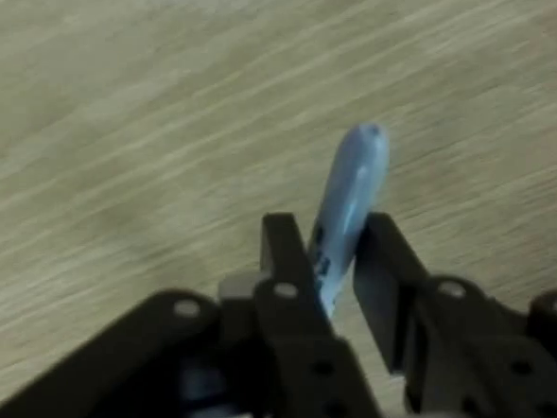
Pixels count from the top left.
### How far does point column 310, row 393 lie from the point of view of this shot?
9.4 centimeters.

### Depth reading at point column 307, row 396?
9.3 centimeters.

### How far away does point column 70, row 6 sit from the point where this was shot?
19.7 centimeters.

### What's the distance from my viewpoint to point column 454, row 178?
22.5 centimeters.

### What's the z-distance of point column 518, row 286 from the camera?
24.1 centimeters.

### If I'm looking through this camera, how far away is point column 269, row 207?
22.5 centimeters.

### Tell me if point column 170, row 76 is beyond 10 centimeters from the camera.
Yes.

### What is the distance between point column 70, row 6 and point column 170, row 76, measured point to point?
3.6 centimeters.

